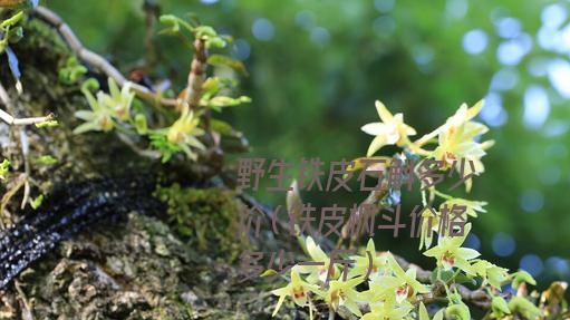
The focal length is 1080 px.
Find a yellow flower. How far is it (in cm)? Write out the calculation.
Position in the image: (397, 284)
Endpoints: (369, 285), (426, 285)
Size in pixels = 426 - 369 = 57 px
Physical size ≈ 3.2 cm
Distance from the camera = focal length * physical size / size in pixels = 1080 * 3.2 / 57 = 60.6 cm
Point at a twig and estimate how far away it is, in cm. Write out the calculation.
Position in the image: (98, 58)
Endpoints: (32, 10), (176, 106)
Size in pixels = sqrt((176 - 32)^2 + (106 - 10)^2) = 173 px
Physical size ≈ 12.8 cm
Distance from the camera = focal length * physical size / size in pixels = 1080 * 12.8 / 173 = 79.9 cm
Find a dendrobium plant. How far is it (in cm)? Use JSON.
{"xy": [405, 291], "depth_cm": 61.3}
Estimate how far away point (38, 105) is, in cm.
78.5
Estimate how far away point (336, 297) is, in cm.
62.6
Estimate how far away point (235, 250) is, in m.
0.77
